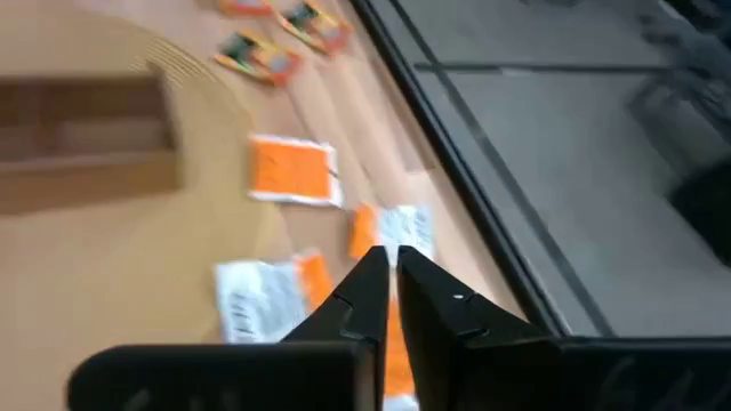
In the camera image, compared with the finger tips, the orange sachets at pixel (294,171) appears higher.
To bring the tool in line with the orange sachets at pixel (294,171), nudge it left.
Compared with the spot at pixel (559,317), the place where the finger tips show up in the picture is higher.
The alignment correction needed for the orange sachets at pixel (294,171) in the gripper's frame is 7.5 cm to the left and 3.7 cm down.
